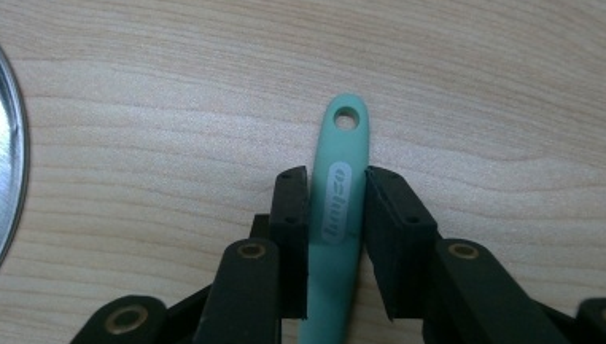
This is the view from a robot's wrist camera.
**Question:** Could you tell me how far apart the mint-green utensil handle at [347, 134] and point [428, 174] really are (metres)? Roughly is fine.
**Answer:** As the crow flies, the mint-green utensil handle at [347, 134] to point [428, 174] is 0.04 metres.

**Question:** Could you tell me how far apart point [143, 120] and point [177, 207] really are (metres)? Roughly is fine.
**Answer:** As the crow flies, point [143, 120] to point [177, 207] is 0.03 metres.

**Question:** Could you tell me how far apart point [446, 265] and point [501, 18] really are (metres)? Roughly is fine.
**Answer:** As the crow flies, point [446, 265] to point [501, 18] is 0.09 metres.

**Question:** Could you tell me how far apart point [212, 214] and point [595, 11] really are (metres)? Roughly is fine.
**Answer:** As the crow flies, point [212, 214] to point [595, 11] is 0.14 metres.

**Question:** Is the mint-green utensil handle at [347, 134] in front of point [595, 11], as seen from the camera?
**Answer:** Yes

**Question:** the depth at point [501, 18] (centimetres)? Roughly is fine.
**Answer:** From the viewpoint of this photo, point [501, 18] is 11 centimetres away.

